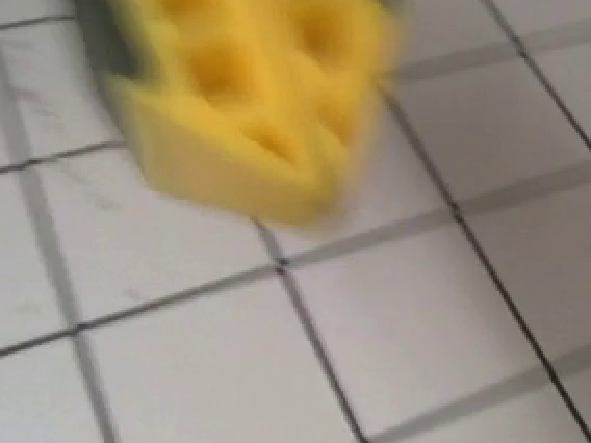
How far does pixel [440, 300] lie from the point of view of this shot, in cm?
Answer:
The camera is 40.3 centimeters from pixel [440, 300].
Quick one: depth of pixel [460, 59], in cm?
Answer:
Maybe 50.2 centimeters.
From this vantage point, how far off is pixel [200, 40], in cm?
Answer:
Approximately 13.3 centimeters.
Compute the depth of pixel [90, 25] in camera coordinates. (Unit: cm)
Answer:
I'd estimate 13.0 centimeters.
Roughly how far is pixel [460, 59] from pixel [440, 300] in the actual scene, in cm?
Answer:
17.3 centimeters
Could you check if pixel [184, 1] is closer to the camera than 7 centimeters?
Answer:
no
